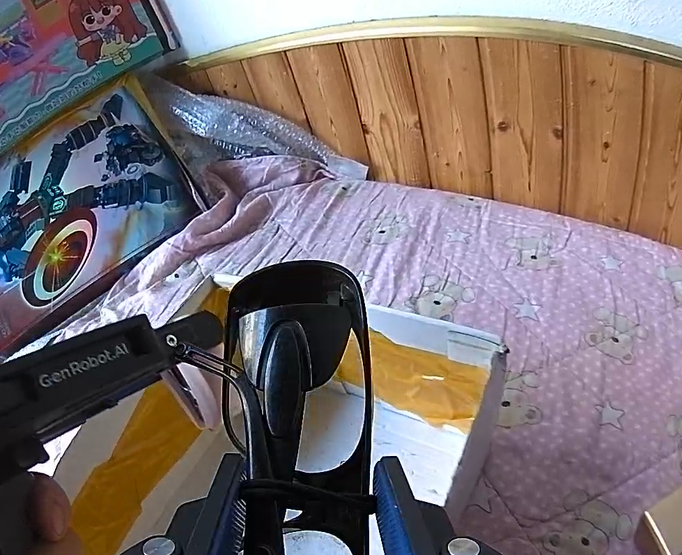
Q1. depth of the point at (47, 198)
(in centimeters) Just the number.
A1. 55.2

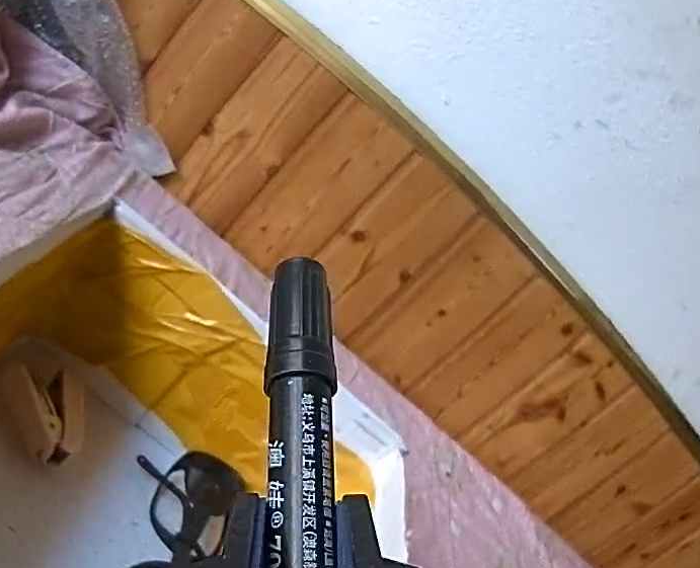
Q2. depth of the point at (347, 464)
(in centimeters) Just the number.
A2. 36.6

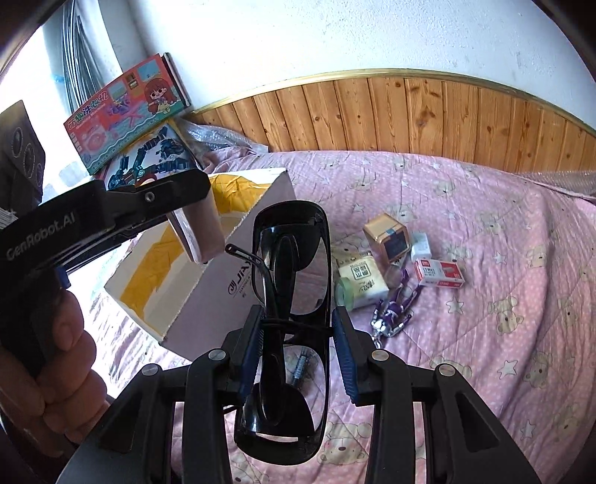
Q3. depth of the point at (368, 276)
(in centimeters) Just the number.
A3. 28.7

